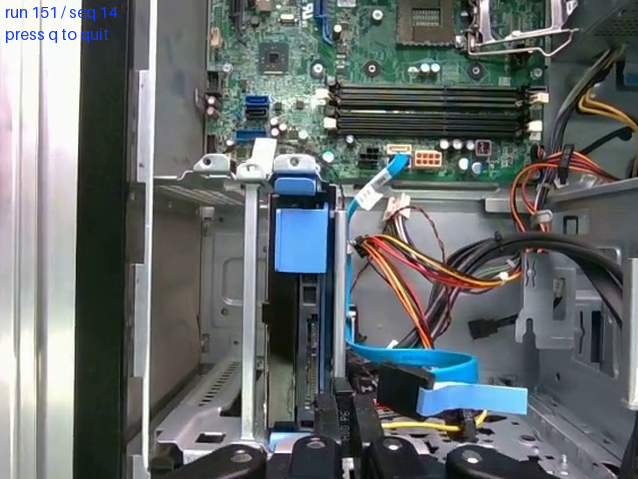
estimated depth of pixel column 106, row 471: 17.1 cm.
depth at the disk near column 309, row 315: 19.0 cm.
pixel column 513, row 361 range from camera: 33.8 cm.
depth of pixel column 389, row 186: 33.4 cm.
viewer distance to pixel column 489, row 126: 31.8 cm.
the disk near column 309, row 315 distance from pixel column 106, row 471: 9.9 cm.
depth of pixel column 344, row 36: 32.7 cm.
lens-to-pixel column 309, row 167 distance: 18.4 cm.
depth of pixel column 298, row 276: 18.9 cm.
